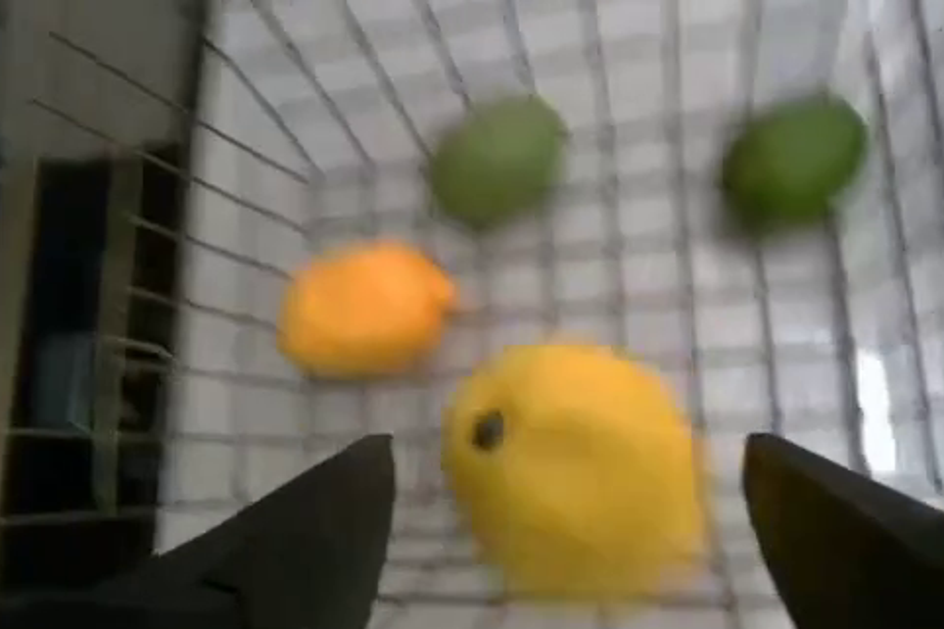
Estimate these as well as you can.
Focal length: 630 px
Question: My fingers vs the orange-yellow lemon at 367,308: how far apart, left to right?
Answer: That's 0.063m left.

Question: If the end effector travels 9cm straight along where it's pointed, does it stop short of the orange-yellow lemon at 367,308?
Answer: yep

